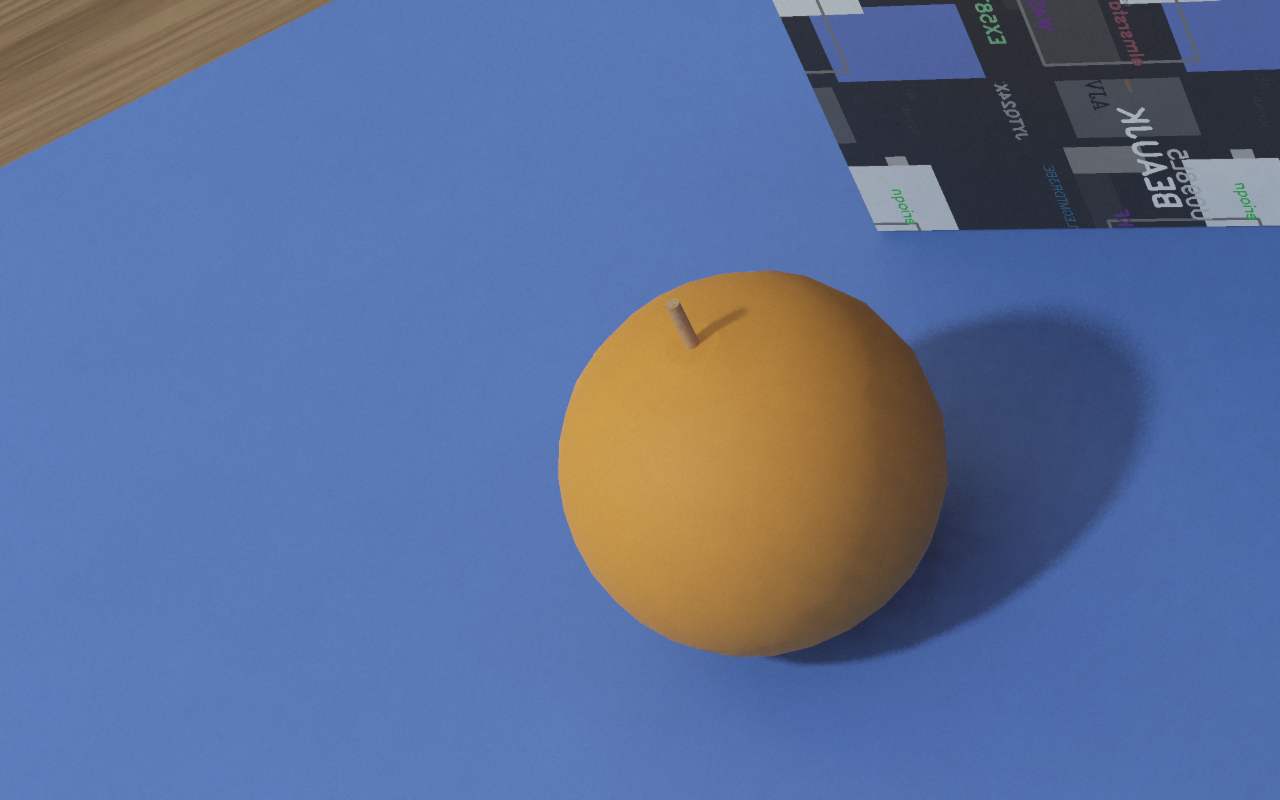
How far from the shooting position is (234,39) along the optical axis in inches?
85.48

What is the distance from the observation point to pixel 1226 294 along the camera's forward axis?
87.3cm

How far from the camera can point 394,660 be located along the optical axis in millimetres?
885

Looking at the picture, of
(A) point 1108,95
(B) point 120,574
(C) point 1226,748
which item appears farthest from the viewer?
(B) point 120,574

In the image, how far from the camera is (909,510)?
0.821 metres

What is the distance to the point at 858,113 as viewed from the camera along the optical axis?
0.892 meters

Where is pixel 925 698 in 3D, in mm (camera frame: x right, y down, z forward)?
(50, 52, 833)

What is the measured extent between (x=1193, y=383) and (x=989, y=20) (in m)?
0.075

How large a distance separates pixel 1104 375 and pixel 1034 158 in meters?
0.045

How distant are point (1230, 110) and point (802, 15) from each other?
0.080m

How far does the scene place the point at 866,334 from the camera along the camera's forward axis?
82.4 cm

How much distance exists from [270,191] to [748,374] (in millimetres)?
206

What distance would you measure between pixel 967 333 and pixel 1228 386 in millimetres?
56

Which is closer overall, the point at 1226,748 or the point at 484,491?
the point at 1226,748

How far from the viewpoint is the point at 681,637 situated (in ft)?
2.731

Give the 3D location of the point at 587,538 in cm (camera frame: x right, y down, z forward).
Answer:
(-0.9, 2.4, 82.9)

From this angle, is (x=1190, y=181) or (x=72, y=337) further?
(x=72, y=337)

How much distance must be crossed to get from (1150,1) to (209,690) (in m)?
0.218

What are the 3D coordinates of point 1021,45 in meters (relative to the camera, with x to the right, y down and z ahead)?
(0.069, -0.064, 0.864)

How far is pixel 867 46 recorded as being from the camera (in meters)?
0.877

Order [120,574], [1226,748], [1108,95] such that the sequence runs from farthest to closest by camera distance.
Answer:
[120,574], [1108,95], [1226,748]

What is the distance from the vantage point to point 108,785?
890 millimetres
